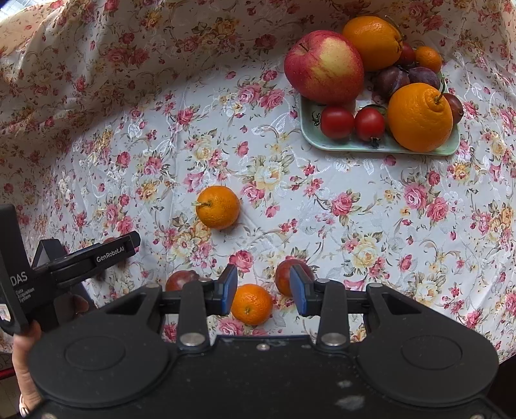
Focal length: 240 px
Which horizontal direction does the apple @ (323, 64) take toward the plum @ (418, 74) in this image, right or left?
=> right
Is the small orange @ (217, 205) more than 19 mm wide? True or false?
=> true
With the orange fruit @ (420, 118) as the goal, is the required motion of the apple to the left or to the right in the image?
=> right
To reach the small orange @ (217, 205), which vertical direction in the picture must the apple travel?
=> down
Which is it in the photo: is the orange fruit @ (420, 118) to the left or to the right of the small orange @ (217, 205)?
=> right
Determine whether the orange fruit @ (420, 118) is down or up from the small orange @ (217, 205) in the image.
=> up
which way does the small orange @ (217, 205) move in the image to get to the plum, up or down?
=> up
